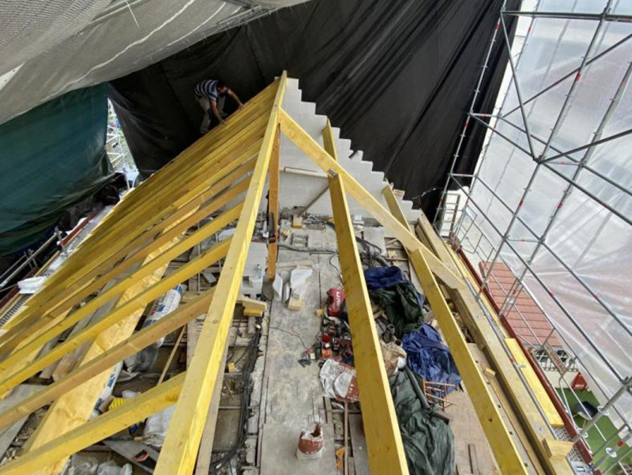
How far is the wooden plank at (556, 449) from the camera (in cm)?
387.7
